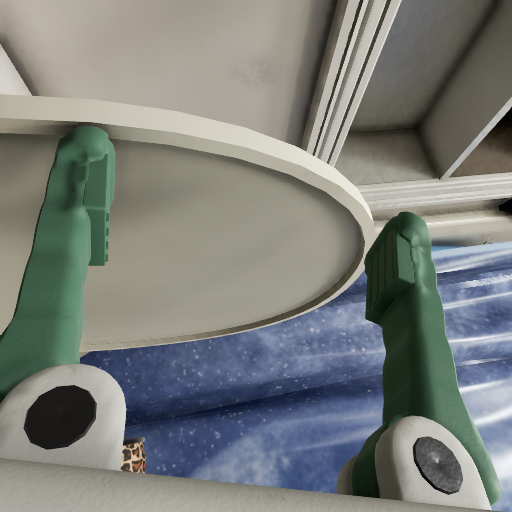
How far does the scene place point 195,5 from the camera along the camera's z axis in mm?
346

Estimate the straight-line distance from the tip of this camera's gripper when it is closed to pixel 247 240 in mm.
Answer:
80

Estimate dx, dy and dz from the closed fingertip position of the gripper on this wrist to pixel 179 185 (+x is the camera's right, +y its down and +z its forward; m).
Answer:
(-0.034, -0.012, 0.023)

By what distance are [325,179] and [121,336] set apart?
321mm

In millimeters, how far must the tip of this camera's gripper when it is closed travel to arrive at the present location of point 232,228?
65

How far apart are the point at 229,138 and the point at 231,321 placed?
0.28 metres

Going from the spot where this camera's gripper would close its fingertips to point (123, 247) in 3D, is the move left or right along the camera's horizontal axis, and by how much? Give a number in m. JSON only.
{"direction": "left", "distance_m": 0.076}

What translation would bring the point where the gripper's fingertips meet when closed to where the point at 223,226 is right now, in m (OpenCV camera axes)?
(-0.017, 0.003, 0.061)

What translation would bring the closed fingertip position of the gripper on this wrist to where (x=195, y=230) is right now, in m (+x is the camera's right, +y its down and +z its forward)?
(-0.033, 0.006, 0.061)

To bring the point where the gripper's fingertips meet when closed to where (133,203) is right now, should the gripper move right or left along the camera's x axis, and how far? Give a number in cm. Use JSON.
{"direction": "left", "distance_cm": 5.7}

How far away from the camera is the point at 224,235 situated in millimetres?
205

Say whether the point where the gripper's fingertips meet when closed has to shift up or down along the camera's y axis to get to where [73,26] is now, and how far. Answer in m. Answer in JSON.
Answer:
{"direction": "up", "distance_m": 0.207}

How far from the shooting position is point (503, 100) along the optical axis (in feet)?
1.76

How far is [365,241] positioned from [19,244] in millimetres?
198

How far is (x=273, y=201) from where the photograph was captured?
0.584ft

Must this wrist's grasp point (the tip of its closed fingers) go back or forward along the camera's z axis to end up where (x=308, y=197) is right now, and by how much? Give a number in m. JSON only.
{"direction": "forward", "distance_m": 0.044}

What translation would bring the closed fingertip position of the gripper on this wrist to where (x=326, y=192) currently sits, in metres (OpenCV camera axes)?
(0.036, -0.012, 0.042)

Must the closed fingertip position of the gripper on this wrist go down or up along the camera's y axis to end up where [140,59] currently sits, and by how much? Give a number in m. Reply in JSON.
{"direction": "up", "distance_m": 0.198}

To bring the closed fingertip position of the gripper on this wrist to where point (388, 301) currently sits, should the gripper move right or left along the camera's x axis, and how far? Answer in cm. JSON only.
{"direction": "right", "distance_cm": 4.3}

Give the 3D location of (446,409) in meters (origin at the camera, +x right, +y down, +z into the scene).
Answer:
(0.041, 0.033, 0.076)
